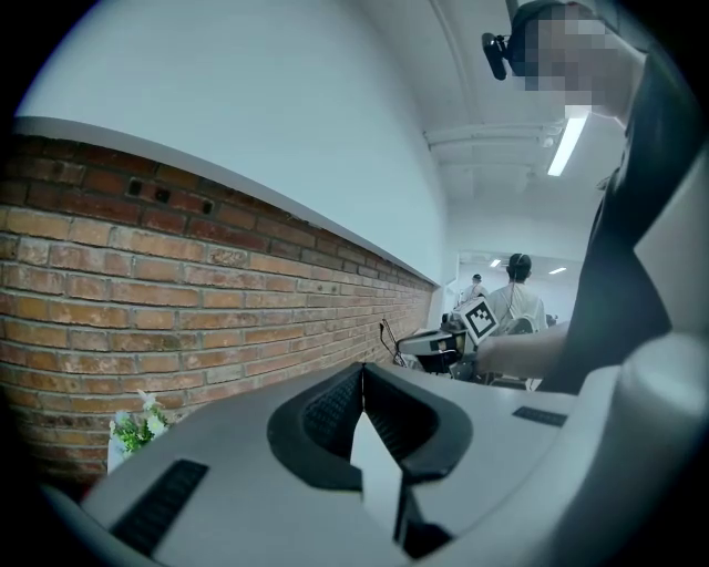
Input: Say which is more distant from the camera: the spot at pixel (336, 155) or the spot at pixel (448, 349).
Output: Farther: the spot at pixel (336, 155)
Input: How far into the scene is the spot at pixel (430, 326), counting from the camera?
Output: Depth: 2715mm.
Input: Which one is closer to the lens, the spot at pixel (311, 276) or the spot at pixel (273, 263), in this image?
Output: the spot at pixel (273, 263)
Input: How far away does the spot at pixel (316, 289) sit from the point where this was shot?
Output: About 675mm.
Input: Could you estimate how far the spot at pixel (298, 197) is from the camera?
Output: It's 398mm away.
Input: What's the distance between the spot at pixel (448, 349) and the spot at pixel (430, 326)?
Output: ~2750mm
